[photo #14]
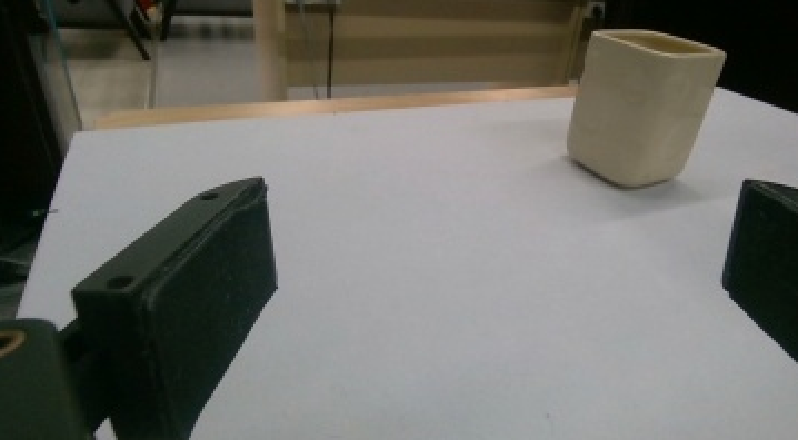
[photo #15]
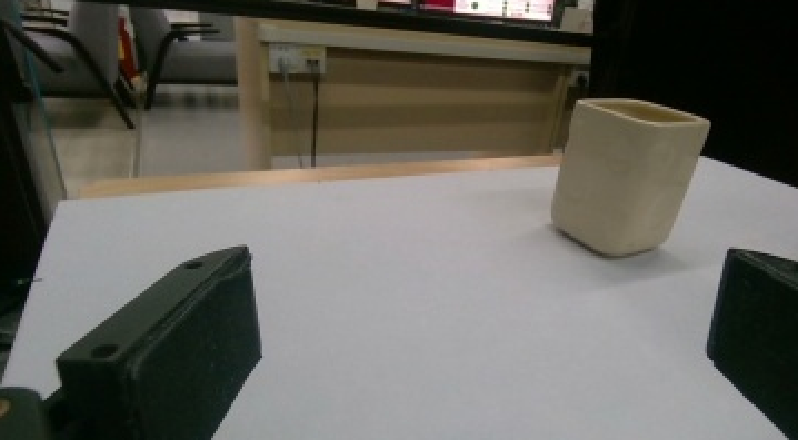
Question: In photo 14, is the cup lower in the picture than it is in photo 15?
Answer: no

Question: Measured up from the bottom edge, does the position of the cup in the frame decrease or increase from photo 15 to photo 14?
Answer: increase

